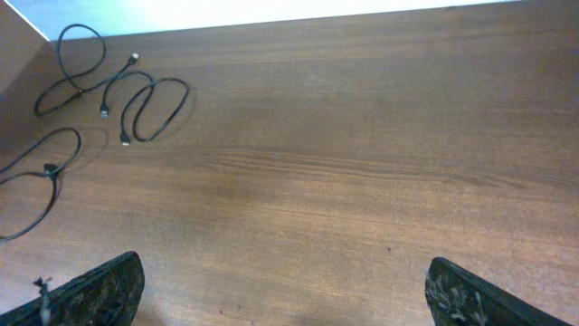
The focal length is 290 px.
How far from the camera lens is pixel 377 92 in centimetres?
54.7

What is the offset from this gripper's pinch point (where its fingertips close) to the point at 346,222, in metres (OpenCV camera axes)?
(0.090, 0.055, 0.341)

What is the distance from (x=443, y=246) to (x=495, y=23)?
465 mm

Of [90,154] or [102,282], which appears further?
[90,154]

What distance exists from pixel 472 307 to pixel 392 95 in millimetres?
510

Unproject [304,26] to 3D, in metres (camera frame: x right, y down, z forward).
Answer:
(0.042, -0.321, 0.693)

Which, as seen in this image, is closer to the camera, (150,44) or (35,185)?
(35,185)

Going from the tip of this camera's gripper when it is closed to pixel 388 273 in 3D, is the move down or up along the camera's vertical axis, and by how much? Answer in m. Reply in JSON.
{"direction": "down", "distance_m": 0.114}

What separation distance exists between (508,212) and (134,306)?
463 millimetres

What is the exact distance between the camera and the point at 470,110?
48.5 cm

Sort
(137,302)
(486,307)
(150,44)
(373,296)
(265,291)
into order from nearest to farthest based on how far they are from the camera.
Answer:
(486,307), (137,302), (373,296), (265,291), (150,44)

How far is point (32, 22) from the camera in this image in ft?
2.934

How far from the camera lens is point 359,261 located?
40.6cm

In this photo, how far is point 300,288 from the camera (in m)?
0.405

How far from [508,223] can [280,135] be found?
37.0 cm

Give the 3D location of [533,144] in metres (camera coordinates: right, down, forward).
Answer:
(0.368, -0.026, 0.433)

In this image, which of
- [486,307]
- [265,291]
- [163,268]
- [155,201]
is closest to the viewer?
[486,307]

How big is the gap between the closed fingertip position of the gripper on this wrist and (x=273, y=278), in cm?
35.1

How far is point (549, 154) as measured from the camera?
0.421 m

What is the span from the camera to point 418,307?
363mm

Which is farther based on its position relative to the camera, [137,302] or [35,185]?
[35,185]

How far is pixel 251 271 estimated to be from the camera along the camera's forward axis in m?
0.431

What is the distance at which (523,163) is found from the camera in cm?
42.3

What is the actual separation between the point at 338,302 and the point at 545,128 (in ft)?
1.334

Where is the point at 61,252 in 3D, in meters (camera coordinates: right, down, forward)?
(-0.406, 0.162, 0.522)

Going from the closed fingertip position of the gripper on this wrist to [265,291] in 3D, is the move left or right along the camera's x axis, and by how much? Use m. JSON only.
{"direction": "left", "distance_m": 0.030}

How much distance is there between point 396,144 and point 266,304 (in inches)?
12.51
